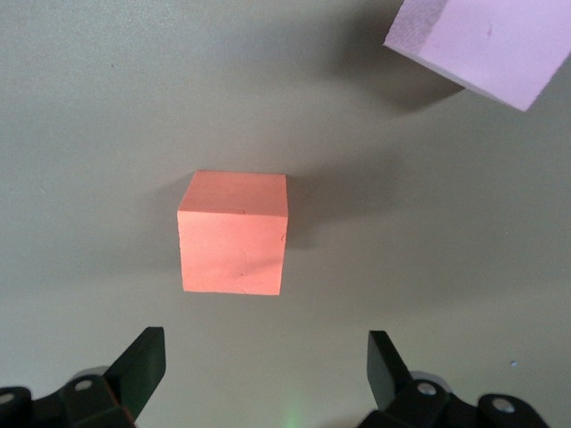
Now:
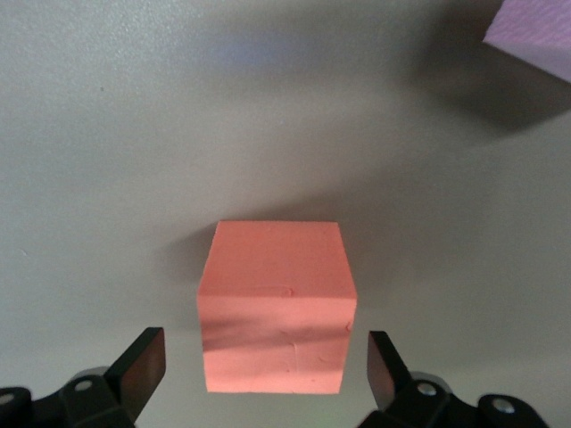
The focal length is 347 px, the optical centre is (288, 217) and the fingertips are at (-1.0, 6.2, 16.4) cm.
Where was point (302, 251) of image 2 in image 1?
[256, 190]
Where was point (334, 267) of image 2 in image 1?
[276, 200]
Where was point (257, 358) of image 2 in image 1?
[220, 263]
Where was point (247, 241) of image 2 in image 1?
[216, 183]
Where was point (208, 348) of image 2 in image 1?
[184, 252]
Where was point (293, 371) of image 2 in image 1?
[245, 274]
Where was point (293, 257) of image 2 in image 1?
[248, 193]
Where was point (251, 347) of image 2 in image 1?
[215, 252]
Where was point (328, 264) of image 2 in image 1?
[273, 198]
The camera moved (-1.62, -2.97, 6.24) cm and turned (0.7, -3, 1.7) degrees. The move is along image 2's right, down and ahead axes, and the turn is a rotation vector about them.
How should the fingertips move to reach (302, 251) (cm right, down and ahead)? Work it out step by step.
Same point in image 1: (256, 190)
Lens distortion: small
Without the rotation = (256, 190) rotated by (-0.7, 3, -1.7) degrees = (274, 195)
Disparity in y = 195 - 251 = -56 px
Pixels from centre = 195 - 217 = -22 px
Depth = (focal length · move down - pixels from centre · move ahead) / disparity = (347 · (-2.97) - (-22) · 6.24) / (-56) = (-1030.59 - (-137.28)) / (-56) = -893.31 / (-56) = 16.0 cm
Right of the camera = (x - centre x) · depth / focal length = (302 - 288) · 16.0 / 347 = 0.6 cm
Down from the camera = (y - centre y) · depth / focal length = (251 - 217) · 16.0 / 347 = 1.6 cm
From the fingertips = (right, down, depth) - fingertips = (0.6, 1.6, 16.0) - (-1.0, 6.2, 16.4) = (1.6, -4.6, -0.4) cm
Would closing now pinch that exact spot? no
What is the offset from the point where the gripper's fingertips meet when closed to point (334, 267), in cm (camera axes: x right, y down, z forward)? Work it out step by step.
Same point in image 1: (276, 200)
Lens distortion: small
Without the rotation = (276, 200) rotated by (-0.7, 3, -1.7) degrees = (294, 204)
Disparity in y = 204 - 267 = -63 px
Pixels from centre = 204 - 217 = -13 px
Depth = (focal length · move down - pixels from centre · move ahead) / disparity = (347 · (-2.97) - (-13) · 6.24) / (-63) = (-1030.59 - (-81.12)) / (-63) = -949.47 / (-63) = 15.1 cm
Right of the camera = (x - centre x) · depth / focal length = (334 - 288) · 15.1 / 347 = 2.0 cm
Down from the camera = (y - centre y) · depth / focal length = (267 - 217) · 15.1 / 347 = 2.2 cm
From the fingertips = (right, down, depth) - fingertips = (2.0, 2.2, 15.1) - (-1.0, 6.2, 16.4) = (3.0, -4.0, -1.3) cm
Would closing now pinch that exact spot? no
